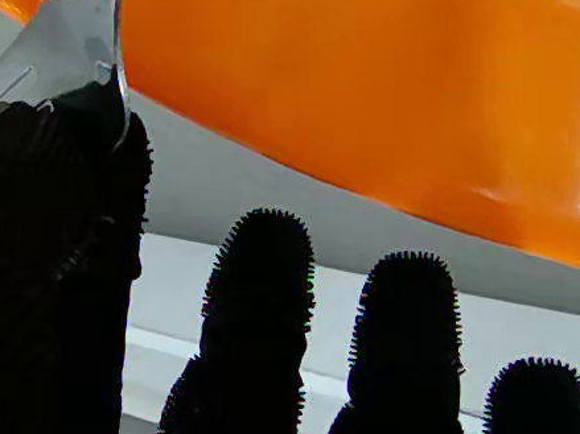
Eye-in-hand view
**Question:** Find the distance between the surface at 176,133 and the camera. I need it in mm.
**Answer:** Around 268 millimetres.

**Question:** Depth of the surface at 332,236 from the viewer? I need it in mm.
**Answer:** Approximately 345 millimetres.

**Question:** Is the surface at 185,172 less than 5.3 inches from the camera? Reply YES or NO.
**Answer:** NO

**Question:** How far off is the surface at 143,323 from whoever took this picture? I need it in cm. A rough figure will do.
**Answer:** Around 40 centimetres.

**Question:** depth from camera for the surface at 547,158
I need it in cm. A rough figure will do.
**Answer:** Around 11 centimetres.

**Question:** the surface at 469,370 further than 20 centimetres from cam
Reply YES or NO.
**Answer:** YES

